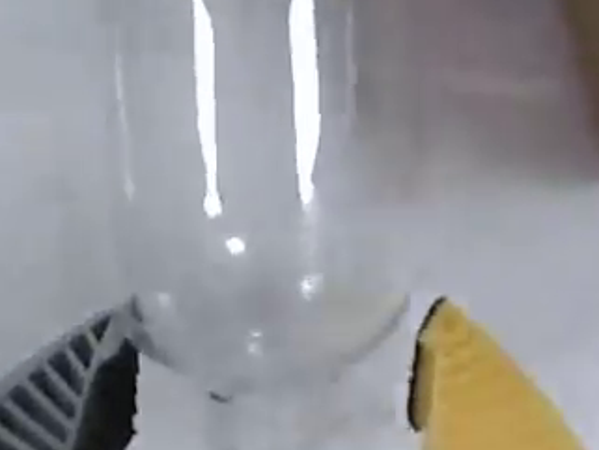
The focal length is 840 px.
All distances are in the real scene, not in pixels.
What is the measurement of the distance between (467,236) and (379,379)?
0.028 metres

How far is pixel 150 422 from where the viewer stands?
144 mm

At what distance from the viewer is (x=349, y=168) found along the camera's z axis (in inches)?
5.12

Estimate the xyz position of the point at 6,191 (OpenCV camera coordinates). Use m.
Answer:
(-0.048, -0.005, 0.133)

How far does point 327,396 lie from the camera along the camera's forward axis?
142 millimetres

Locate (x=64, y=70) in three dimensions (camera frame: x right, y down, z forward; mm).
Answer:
(-37, -24, 128)

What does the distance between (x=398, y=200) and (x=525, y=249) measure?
0.021 meters

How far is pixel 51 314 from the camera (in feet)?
0.455

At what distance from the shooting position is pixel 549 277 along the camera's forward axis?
137 millimetres

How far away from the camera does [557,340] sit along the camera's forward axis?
14.0 cm

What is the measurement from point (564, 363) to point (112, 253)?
0.074 meters

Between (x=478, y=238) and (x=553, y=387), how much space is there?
1.11 inches

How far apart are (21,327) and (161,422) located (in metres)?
0.029

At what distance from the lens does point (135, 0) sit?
0.410 feet

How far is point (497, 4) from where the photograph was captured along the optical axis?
126 millimetres

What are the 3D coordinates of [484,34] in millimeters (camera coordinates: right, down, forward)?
(27, -28, 127)

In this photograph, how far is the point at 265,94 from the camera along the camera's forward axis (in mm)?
128
